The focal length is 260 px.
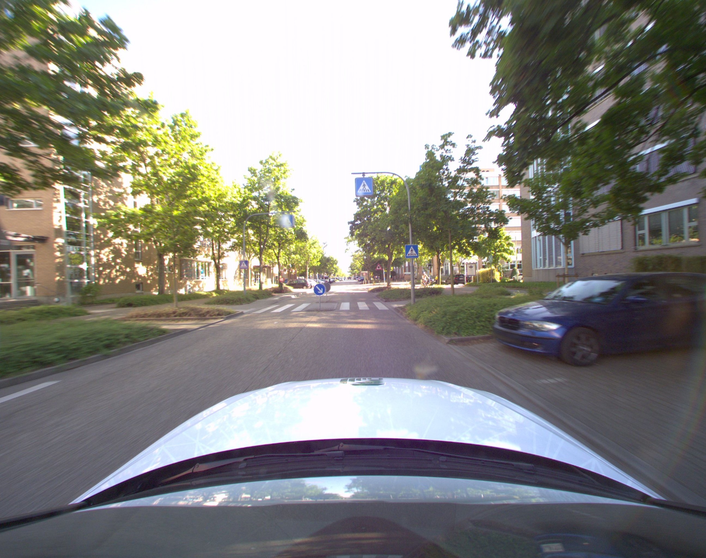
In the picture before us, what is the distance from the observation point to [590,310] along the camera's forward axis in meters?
4.31

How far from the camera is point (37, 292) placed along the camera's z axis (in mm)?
15432

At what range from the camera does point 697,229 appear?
13.8 m

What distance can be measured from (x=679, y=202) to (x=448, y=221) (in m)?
13.9

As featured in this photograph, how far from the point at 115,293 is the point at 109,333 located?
57.9 ft

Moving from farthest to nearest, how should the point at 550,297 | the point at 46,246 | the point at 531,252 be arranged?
the point at 531,252 > the point at 46,246 > the point at 550,297

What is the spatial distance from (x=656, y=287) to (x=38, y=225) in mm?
26619

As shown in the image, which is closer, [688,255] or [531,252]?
[688,255]

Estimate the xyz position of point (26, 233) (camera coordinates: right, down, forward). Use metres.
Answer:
(-19.50, -2.54, 15.54)

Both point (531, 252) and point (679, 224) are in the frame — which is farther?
point (531, 252)

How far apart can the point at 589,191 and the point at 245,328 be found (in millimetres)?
10492

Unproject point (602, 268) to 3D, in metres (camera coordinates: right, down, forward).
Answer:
(17.68, -0.66, 19.10)

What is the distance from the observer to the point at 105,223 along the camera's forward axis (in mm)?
16115

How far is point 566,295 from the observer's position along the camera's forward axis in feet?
17.2

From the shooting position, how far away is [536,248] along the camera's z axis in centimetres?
2473

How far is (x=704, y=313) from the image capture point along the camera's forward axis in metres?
4.43

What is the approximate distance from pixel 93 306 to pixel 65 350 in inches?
603

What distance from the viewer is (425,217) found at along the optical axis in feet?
43.5

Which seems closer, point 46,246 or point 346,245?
point 46,246

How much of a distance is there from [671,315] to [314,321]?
856 centimetres

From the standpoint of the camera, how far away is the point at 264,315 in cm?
1182

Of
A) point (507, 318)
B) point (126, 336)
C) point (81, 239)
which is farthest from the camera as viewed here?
point (81, 239)

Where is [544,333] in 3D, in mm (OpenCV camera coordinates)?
(3081, 909, 4368)
